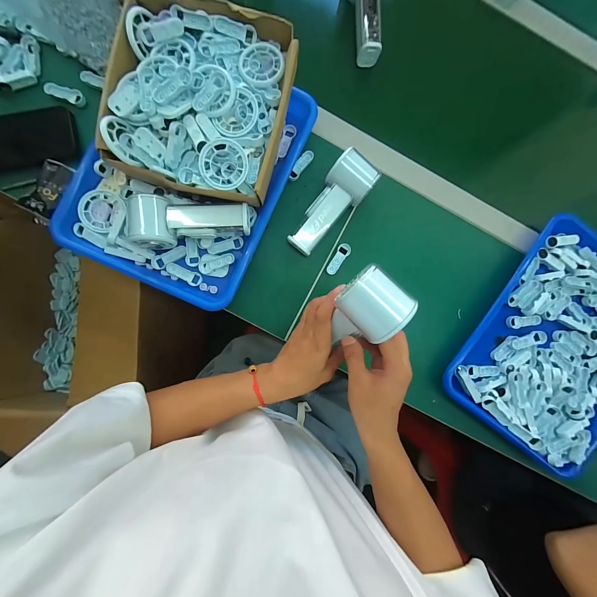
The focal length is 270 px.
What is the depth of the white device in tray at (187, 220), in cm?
36.6
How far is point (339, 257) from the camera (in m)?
0.407
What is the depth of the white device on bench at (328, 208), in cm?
38.9
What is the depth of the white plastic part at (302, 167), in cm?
40.7
